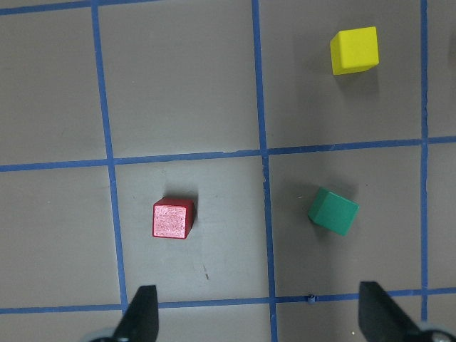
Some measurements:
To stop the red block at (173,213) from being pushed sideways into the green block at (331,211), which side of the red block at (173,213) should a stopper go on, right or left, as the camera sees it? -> Right.
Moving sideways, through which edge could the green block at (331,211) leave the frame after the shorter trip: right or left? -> Right.
